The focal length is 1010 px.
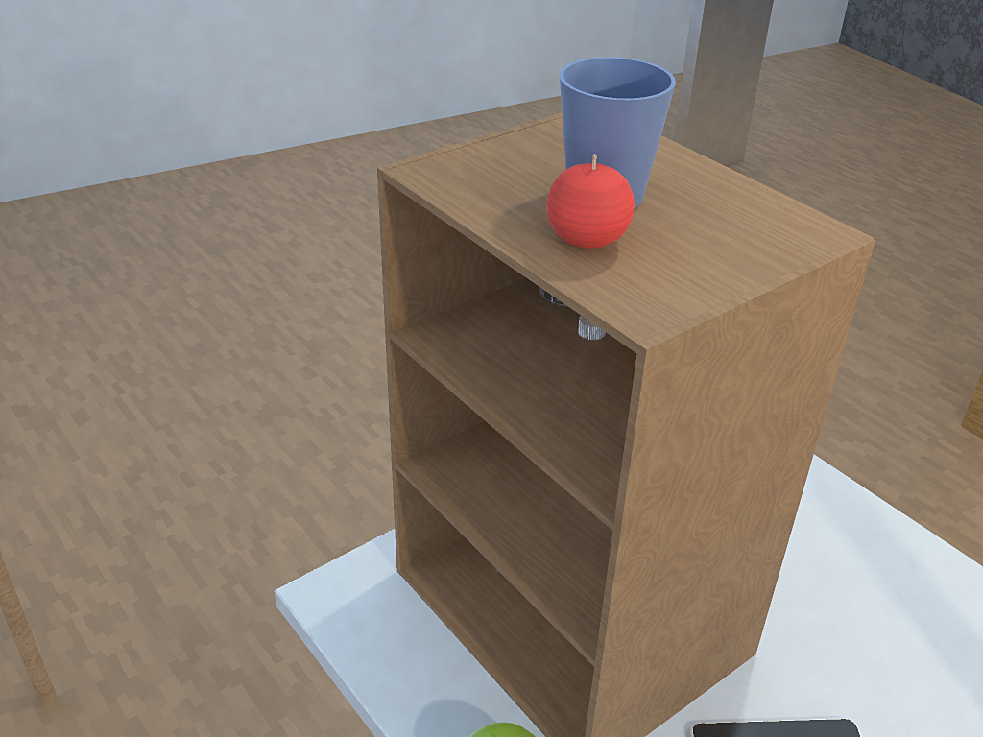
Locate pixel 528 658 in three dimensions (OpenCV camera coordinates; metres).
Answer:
(0.036, 0.286, 0.991)

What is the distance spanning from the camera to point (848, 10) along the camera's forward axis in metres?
4.375

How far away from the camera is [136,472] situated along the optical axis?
85.06 inches

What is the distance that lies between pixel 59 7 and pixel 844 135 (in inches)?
104.18

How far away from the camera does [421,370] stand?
3.089 feet

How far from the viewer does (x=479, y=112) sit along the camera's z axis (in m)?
3.752

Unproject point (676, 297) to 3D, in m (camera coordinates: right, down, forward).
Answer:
(0.121, -0.046, 0.659)

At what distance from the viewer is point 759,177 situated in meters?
3.375

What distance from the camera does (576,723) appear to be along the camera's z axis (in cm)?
93.5

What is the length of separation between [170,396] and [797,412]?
186.9 centimetres

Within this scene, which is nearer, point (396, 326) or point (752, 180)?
point (752, 180)

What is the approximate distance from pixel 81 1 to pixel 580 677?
268.6 centimetres

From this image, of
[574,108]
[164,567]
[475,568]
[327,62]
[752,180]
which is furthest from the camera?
[327,62]

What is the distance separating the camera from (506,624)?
102.4 centimetres

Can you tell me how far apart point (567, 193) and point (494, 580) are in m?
0.526

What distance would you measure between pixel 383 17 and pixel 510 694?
9.407 ft

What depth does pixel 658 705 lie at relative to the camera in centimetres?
91.5

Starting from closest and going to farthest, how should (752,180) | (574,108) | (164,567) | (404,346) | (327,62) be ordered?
(574,108) → (752,180) → (404,346) → (164,567) → (327,62)

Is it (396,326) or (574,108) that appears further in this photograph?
(396,326)

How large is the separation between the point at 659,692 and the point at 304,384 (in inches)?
65.04

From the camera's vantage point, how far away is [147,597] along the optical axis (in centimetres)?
189.1

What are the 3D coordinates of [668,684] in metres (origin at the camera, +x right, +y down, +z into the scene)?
(0.159, 0.284, 0.905)
